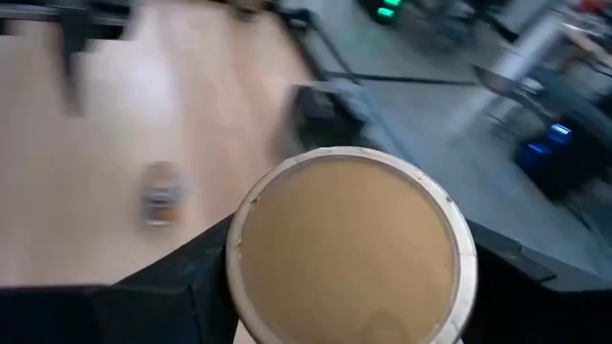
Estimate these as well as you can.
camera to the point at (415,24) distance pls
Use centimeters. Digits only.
352.3
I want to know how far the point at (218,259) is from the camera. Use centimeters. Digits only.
7.2
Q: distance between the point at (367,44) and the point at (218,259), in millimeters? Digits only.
3168
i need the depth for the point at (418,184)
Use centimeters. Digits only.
8.0
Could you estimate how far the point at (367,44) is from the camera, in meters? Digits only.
2.926
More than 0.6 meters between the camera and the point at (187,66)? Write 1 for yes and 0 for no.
0
